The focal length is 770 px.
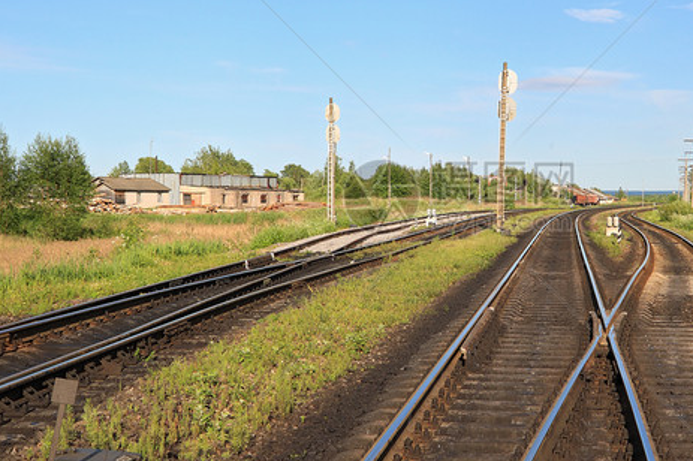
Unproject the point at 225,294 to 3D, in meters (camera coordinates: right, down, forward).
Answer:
(-2.49, 1.33, 16.78)

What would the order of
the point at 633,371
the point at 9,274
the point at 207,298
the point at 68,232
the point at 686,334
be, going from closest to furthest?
the point at 633,371 < the point at 686,334 < the point at 207,298 < the point at 9,274 < the point at 68,232

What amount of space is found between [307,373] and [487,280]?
32.2 feet

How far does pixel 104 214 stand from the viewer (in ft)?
180

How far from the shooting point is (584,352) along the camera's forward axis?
10424 mm

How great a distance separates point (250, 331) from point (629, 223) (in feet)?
133

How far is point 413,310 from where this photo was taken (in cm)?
1465

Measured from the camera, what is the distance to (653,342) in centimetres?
1138

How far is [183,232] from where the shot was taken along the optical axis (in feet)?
136

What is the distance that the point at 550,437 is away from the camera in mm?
6609

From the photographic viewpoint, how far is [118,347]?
11373 mm

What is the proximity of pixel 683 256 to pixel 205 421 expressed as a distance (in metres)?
21.5

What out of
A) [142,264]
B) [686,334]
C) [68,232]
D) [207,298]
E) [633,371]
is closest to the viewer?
[633,371]

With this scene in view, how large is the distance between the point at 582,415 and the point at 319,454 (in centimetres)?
274

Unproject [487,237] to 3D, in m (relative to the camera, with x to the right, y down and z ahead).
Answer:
(6.16, 0.31, 33.09)

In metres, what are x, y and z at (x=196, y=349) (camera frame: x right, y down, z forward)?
(-2.16, 1.75, 11.88)

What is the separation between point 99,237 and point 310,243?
19.7 metres

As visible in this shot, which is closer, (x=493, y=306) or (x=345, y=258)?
(x=493, y=306)

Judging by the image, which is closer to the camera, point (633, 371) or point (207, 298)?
point (633, 371)

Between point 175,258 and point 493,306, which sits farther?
point 175,258

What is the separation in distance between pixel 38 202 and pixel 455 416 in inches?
1668

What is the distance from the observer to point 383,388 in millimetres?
9347

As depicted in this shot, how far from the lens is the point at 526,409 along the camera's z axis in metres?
8.02
